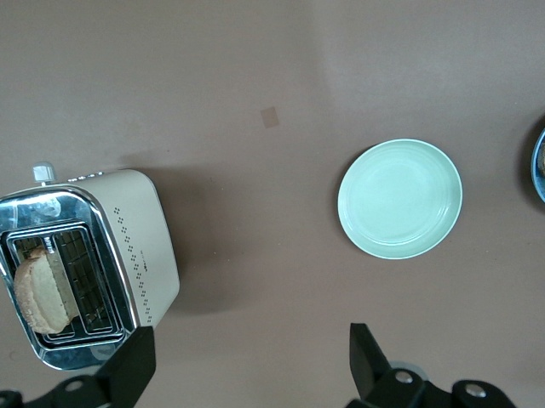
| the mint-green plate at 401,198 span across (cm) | 20.2 |
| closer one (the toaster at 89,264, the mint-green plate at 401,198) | toaster |
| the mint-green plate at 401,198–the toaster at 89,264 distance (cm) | 47.2 |
